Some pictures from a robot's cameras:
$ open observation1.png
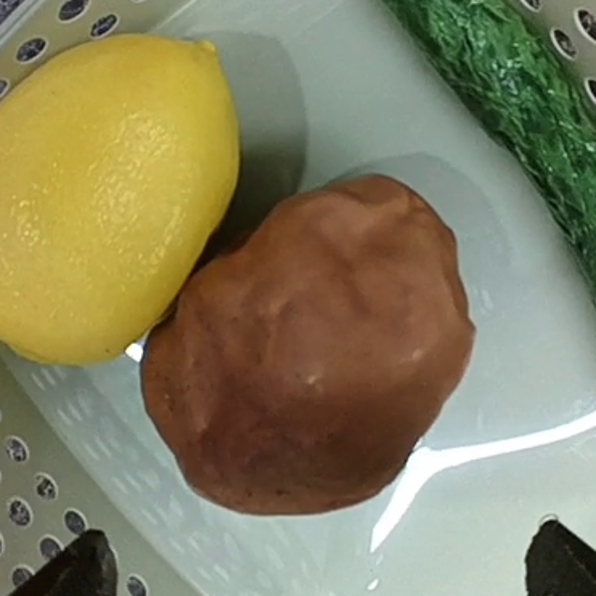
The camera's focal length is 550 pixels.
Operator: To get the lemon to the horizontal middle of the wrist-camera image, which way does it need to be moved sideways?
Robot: right
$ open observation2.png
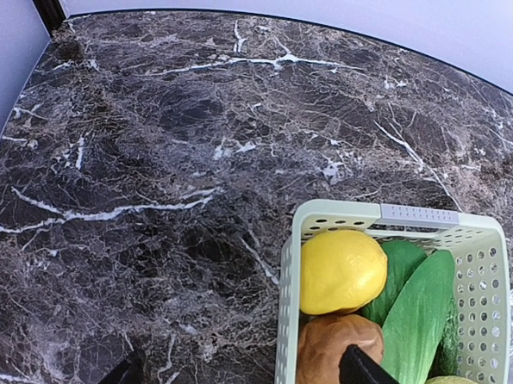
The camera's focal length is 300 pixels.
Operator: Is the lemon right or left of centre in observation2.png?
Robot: right
